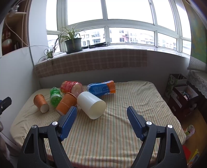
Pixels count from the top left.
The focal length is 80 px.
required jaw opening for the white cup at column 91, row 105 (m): 0.066
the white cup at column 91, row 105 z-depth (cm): 22.7
